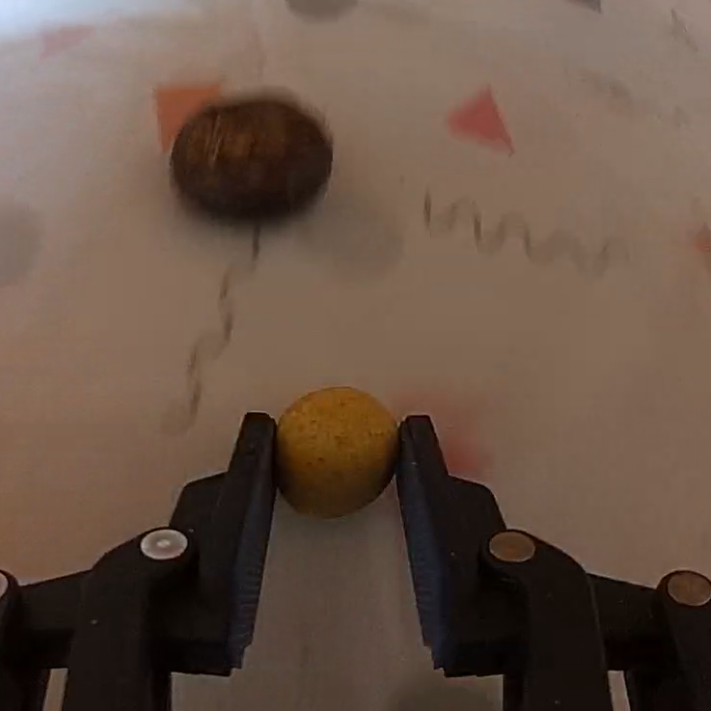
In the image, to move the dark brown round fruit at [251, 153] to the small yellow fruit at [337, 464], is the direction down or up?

Down.

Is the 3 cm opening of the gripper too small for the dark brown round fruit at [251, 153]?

Yes.

